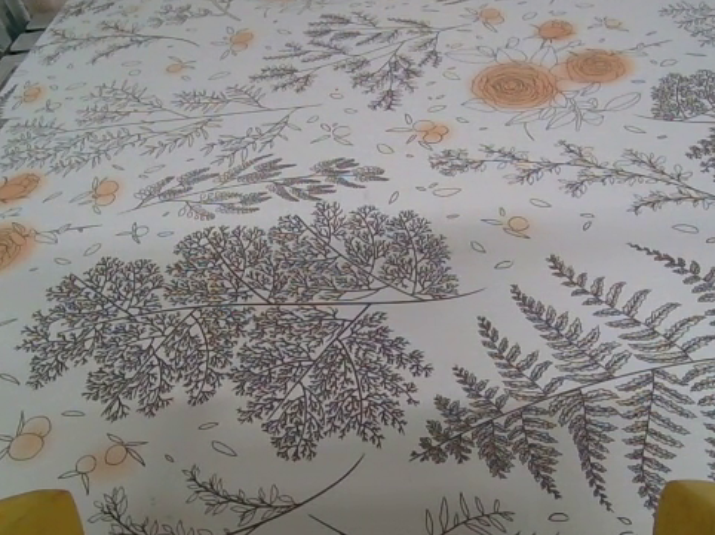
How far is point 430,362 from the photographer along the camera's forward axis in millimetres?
183

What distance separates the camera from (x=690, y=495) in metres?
0.082

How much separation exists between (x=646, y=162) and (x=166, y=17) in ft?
0.957

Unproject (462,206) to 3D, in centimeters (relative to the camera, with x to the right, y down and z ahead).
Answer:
(4.1, -2.4, 22.8)

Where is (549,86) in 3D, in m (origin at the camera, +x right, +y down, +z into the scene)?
(0.090, -0.085, 0.276)

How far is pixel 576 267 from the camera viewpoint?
202 mm

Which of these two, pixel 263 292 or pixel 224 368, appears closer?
pixel 224 368

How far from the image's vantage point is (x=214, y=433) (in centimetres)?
17.3

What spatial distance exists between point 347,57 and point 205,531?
0.245 meters

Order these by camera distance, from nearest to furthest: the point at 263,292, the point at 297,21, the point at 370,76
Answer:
1. the point at 263,292
2. the point at 370,76
3. the point at 297,21

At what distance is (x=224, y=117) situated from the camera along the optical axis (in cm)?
28.5

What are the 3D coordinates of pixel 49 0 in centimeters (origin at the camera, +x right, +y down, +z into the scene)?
(-22.4, -19.4, 42.7)

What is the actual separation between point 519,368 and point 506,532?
0.166 feet

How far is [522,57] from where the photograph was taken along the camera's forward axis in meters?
0.295

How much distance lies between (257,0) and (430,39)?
12.2cm

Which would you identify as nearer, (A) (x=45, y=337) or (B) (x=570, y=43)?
(A) (x=45, y=337)

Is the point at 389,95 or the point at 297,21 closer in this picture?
the point at 389,95

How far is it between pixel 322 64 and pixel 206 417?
0.204 metres

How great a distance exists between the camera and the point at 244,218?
0.773 ft

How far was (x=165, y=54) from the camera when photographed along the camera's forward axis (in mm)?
334

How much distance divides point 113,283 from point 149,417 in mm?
63

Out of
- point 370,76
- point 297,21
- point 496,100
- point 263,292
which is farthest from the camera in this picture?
point 297,21

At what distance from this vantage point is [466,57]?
0.985ft
